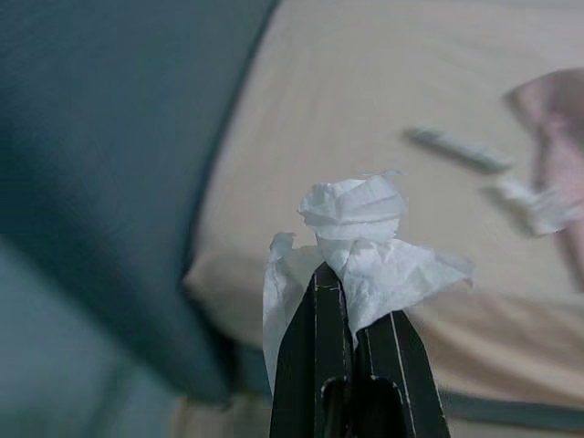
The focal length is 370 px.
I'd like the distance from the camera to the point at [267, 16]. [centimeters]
80.1
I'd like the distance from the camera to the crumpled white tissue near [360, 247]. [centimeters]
9.5
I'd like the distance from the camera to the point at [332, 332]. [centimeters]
7.3
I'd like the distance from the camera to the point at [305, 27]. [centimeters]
87.7
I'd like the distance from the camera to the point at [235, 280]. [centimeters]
39.8
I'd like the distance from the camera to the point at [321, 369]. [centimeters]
6.7
